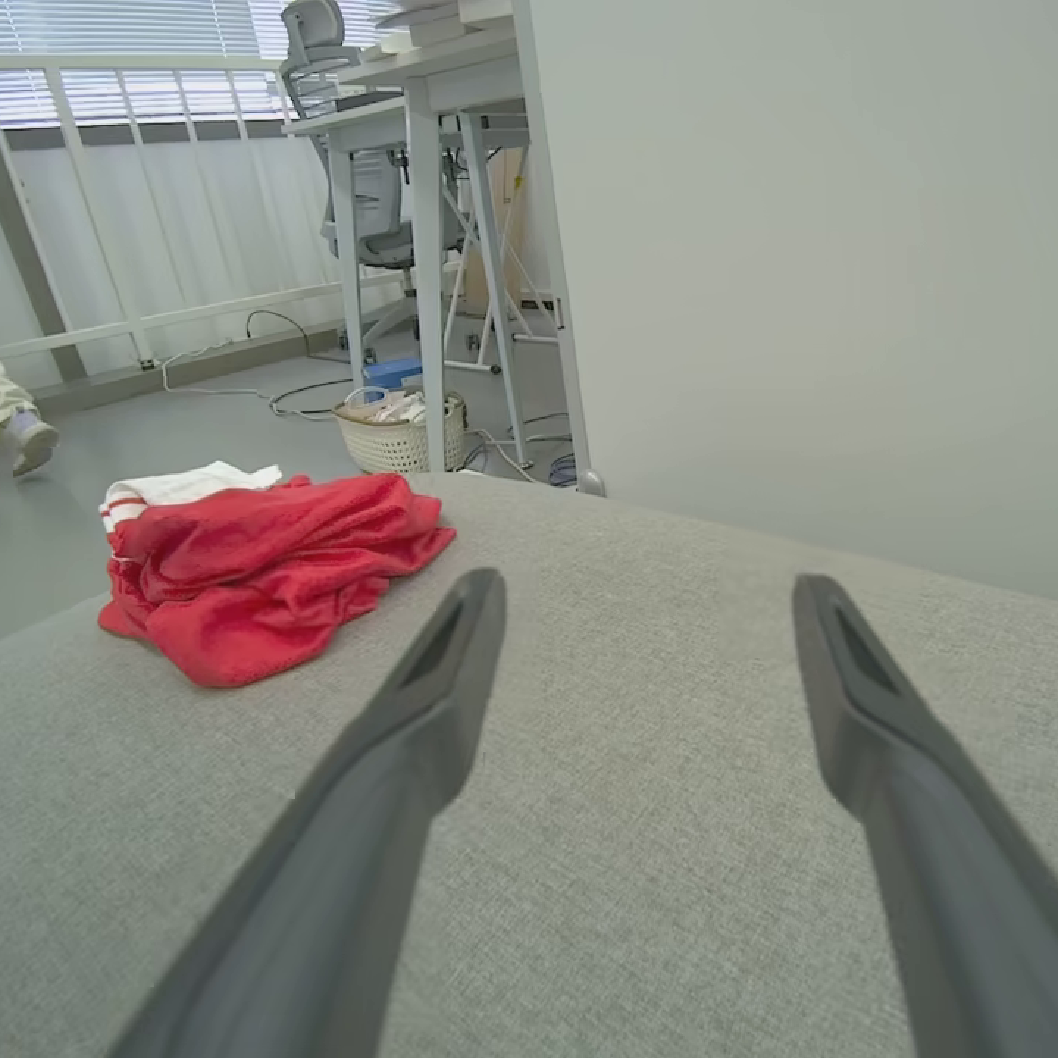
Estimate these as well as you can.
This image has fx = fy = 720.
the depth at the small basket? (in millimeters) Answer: 1604mm
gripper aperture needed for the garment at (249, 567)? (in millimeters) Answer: 90mm
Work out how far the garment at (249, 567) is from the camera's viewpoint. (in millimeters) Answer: 361mm
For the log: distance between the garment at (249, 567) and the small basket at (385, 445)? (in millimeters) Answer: 1305mm
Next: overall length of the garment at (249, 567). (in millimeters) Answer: 219mm
